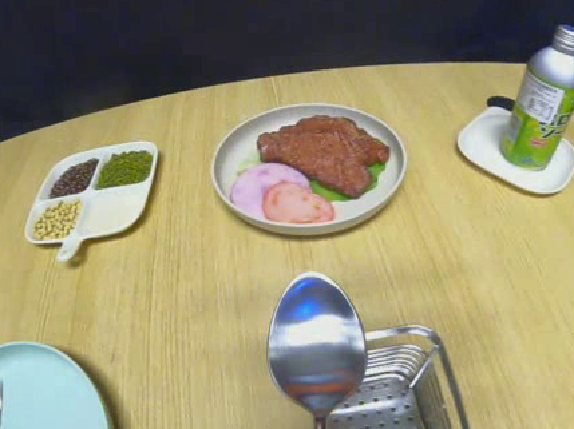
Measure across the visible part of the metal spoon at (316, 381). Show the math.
Real span ≈ 3.3 cm
Edge pixels: (270, 367), (351, 393)
Span in pixels = sqrt((351 - 270)^2 + (393 - 367)^2) = 85 px
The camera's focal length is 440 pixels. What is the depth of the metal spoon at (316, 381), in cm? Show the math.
Depth = focal length * real span / span in pixels = 440 * 3.3 / 85 = 17.1 cm
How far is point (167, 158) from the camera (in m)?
0.520
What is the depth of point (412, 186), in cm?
45.5
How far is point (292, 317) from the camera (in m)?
0.168
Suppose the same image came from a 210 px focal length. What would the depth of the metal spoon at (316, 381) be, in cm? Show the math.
Depth = focal length * real span / span in pixels = 210 * 3.3 / 85 = 8.2 cm
